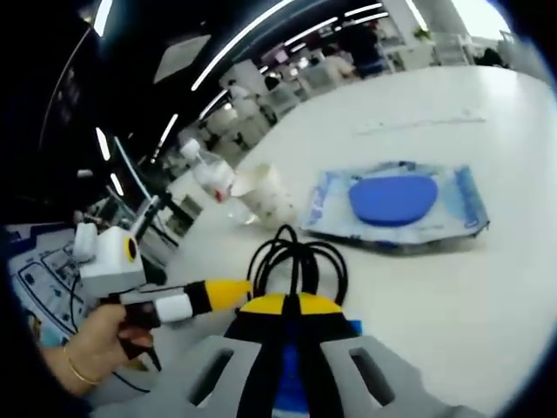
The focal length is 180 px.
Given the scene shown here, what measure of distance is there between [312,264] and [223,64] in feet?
19.502

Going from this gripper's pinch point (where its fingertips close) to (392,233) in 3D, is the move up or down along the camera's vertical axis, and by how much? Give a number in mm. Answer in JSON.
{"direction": "up", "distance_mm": 35}

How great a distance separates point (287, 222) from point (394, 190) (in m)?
0.152

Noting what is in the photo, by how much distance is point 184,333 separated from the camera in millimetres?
224

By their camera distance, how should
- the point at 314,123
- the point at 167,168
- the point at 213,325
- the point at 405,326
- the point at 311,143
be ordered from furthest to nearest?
the point at 167,168 → the point at 314,123 → the point at 311,143 → the point at 213,325 → the point at 405,326

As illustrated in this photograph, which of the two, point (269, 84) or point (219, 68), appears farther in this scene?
point (219, 68)

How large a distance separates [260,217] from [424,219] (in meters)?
0.203

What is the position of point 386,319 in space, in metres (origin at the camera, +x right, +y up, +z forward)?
(0.080, -0.086, 0.116)

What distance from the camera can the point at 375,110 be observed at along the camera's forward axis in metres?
0.376

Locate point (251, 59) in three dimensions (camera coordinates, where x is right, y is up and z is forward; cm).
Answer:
(-109.0, 452.4, 399.1)

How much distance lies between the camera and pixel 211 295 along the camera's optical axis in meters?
0.140

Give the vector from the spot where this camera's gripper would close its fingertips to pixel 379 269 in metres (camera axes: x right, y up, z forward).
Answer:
(0.073, 0.003, 0.023)

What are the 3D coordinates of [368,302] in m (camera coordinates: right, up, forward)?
(0.070, -0.078, 0.136)

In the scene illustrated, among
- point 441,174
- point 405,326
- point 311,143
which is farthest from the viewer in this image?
point 311,143

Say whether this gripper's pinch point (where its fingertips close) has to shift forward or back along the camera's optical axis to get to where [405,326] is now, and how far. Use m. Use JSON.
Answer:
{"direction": "back", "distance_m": 0.026}

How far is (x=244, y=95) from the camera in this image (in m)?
2.788

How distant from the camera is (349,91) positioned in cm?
62.7

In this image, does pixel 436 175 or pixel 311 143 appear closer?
pixel 436 175

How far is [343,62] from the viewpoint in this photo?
1.690 m

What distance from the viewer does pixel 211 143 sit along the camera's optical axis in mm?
4976

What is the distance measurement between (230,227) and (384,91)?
0.611 meters

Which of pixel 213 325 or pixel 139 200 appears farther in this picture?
pixel 139 200

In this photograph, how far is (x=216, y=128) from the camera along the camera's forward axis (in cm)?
476.2

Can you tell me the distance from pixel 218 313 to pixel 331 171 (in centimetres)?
25.9

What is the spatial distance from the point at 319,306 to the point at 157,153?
6.276m

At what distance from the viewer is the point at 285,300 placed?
9.8 cm

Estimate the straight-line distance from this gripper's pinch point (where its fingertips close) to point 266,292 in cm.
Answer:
9.4
